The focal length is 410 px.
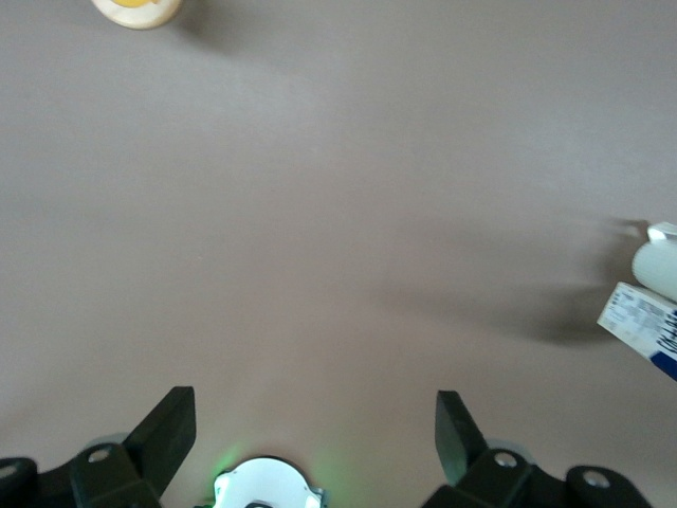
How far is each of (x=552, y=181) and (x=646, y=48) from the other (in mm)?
197

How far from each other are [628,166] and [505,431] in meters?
0.444

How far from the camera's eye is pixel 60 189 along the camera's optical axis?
2.008ft

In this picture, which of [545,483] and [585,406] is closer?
[545,483]

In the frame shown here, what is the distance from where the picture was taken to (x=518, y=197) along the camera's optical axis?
581 mm

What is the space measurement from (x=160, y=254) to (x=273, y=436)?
356 mm

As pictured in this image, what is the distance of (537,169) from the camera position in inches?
22.47

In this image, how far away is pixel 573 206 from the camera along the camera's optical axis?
580 millimetres

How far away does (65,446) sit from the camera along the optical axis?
28.40 inches

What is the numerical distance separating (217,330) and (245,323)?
4.9cm

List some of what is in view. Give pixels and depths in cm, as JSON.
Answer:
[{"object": "cup", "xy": [660, 265], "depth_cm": 53.6}, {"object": "carton", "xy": [645, 322], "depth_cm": 53.3}]

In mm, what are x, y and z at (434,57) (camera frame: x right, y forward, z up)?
(123, 544, 268)

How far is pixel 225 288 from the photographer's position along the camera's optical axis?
2.088ft

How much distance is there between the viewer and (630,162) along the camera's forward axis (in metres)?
0.562

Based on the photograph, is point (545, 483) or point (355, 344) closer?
point (545, 483)

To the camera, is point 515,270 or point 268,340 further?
point 268,340

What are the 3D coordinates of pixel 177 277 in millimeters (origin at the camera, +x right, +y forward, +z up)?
(-256, 636, -30)

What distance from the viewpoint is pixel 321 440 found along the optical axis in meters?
0.692
